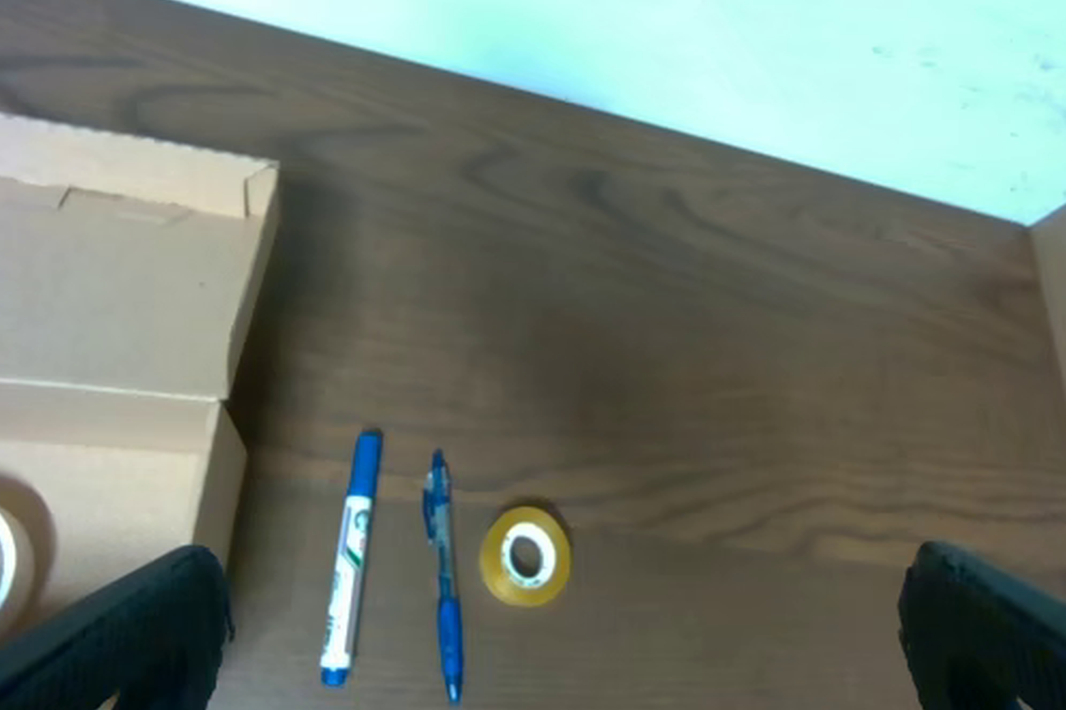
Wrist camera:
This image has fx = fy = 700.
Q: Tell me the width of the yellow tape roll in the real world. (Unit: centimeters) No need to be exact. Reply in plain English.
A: I'd estimate 6cm.
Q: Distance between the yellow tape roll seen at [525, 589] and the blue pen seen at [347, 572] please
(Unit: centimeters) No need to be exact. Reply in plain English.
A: Best guess: 10cm.
